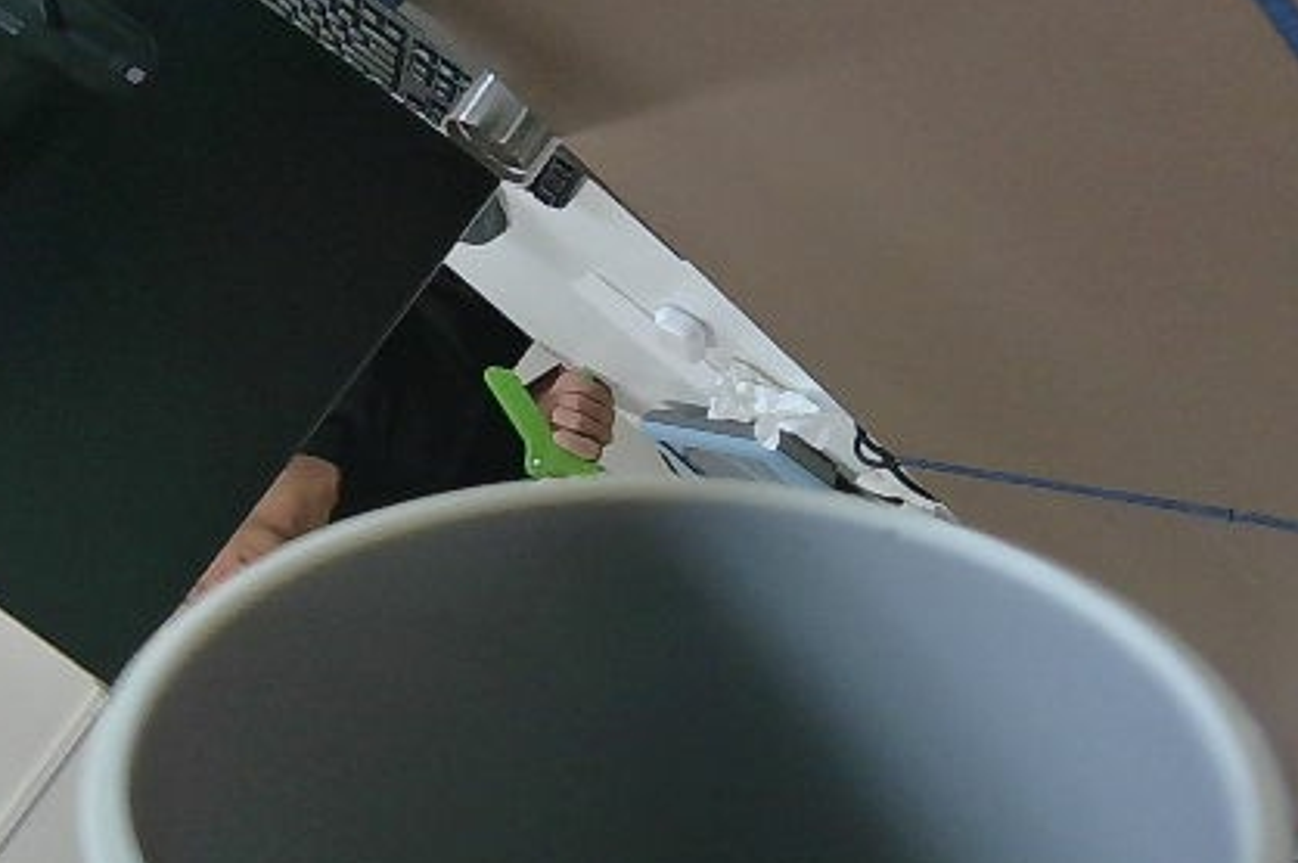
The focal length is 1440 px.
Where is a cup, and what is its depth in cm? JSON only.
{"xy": [538, 805], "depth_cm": 14.8}
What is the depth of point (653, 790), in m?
0.150
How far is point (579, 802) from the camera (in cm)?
14.9
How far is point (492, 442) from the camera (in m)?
1.730
